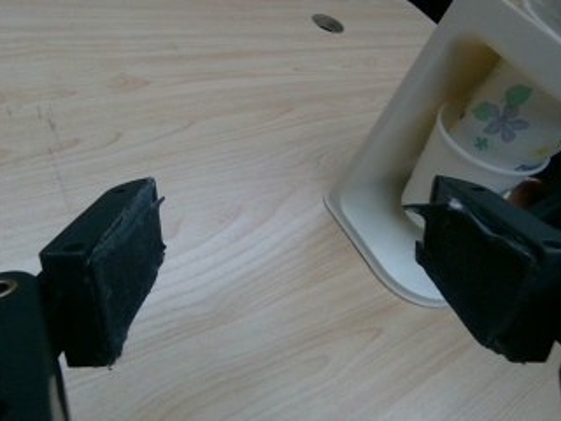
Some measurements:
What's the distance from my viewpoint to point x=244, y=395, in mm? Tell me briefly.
222 mm or so.

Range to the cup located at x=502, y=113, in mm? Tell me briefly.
Somewhere near 218 mm.

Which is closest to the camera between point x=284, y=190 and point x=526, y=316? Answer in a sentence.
Point x=526, y=316 is closer to the camera.

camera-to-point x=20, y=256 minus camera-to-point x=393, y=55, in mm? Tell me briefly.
Roughly -329 mm.

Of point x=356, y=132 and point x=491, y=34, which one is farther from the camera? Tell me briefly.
Probably point x=356, y=132.

